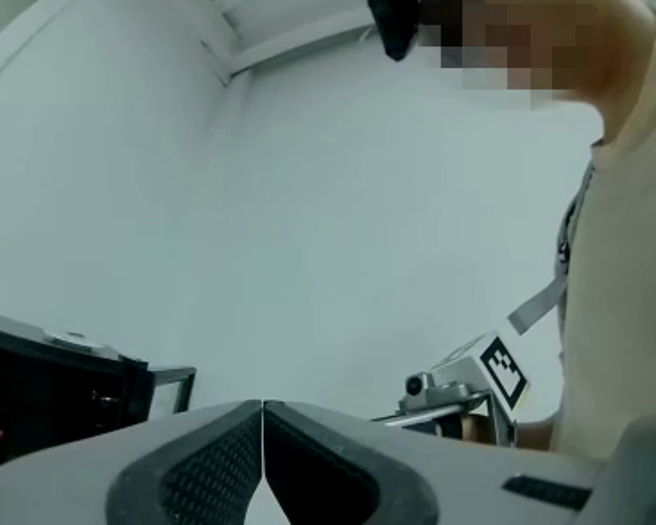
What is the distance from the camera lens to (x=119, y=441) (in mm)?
55

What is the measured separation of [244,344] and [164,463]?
0.85 m

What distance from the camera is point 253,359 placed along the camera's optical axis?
819mm

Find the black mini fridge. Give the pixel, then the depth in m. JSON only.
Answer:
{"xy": [34, 393], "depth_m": 0.370}

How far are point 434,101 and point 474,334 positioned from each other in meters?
0.92

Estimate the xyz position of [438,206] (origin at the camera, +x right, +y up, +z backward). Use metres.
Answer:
(0.356, 0.176, -0.871)

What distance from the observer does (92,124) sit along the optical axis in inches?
28.14

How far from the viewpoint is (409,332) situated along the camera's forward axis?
0.74 metres

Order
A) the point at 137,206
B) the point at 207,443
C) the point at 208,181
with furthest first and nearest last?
1. the point at 208,181
2. the point at 137,206
3. the point at 207,443

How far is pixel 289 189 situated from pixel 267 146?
0.32 metres

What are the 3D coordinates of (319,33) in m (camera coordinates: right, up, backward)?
(0.022, 1.327, -1.328)

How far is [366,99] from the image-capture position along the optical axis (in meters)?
1.16

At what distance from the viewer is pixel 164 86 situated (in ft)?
3.41

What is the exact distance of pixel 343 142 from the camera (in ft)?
3.56

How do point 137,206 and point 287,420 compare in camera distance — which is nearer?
point 287,420

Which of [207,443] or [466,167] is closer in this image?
[207,443]

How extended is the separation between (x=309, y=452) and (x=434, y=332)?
28.51 inches

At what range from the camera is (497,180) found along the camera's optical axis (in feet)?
2.79
